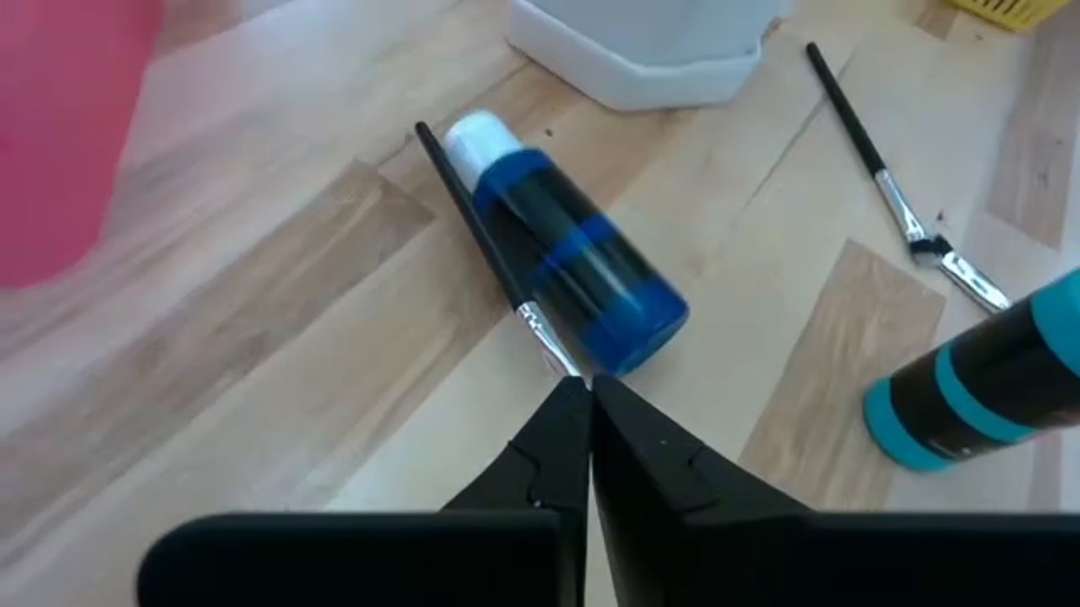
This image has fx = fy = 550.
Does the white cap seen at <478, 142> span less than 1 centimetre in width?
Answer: Nope
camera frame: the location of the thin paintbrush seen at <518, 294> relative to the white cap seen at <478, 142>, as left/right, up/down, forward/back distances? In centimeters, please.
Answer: 1.4 centimetres to the right, then 5.1 centimetres down, then 1.1 centimetres back
